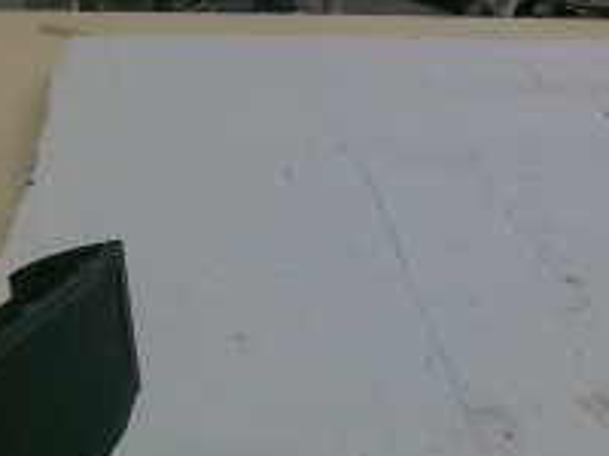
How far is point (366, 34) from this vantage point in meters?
0.421

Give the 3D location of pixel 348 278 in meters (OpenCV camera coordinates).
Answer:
(0.016, 0.018, 0.236)

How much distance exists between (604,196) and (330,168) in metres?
0.124

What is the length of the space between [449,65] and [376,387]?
244 millimetres

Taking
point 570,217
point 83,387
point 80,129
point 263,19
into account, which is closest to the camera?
point 83,387

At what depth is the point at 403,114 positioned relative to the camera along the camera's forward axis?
1.097 ft

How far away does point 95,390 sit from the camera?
78mm

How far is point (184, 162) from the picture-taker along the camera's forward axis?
0.949 ft

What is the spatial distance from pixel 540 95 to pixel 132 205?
0.757 ft

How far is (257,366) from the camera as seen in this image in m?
0.204

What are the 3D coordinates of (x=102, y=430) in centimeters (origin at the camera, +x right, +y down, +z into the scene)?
(-2.3, 2.3, 7.9)

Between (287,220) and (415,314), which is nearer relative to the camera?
(415,314)

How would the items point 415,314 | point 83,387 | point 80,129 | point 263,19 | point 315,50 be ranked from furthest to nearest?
1. point 263,19
2. point 315,50
3. point 80,129
4. point 415,314
5. point 83,387

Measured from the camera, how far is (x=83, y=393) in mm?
75

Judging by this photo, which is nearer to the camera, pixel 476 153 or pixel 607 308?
pixel 607 308

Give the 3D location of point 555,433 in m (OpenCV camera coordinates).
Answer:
(0.074, 0.061, 0.186)

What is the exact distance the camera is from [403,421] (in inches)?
7.45

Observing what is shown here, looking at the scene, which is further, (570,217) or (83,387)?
(570,217)

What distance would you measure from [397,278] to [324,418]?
0.066 meters

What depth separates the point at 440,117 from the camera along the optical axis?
333mm

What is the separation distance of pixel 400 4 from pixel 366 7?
0.411ft

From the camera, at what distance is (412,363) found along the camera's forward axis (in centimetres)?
20.6

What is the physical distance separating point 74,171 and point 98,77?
0.085m
